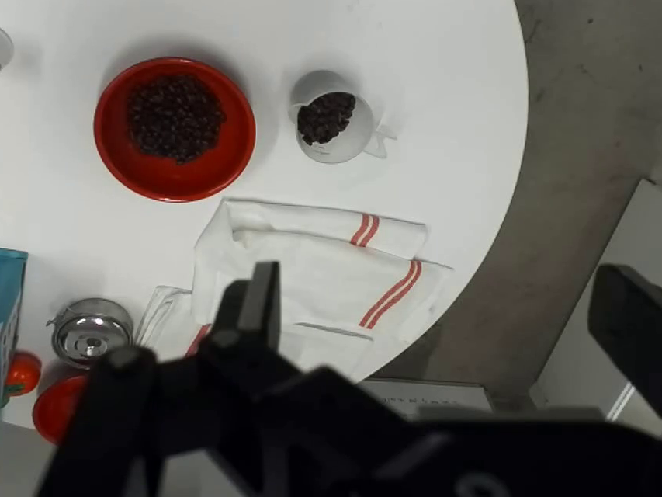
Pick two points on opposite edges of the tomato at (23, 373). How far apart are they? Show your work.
Actual size ~ 5.6 cm
Opposite edges: (16, 396), (31, 354)
Size in the image = sqrt((31 - 16)**2 + (396 - 354)**2) = 45 px
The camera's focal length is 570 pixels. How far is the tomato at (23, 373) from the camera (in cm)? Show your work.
Distance = focal length * actual size / size in the image = 570 * 5.6 / 45 = 70.9 cm
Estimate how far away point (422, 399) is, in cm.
169.9
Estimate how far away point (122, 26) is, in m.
0.563
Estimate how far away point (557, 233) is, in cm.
155.6
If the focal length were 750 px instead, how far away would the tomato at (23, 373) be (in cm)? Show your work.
Distance = focal length * actual size / size in the image = 750 * 5.6 / 45 = 93.3 cm
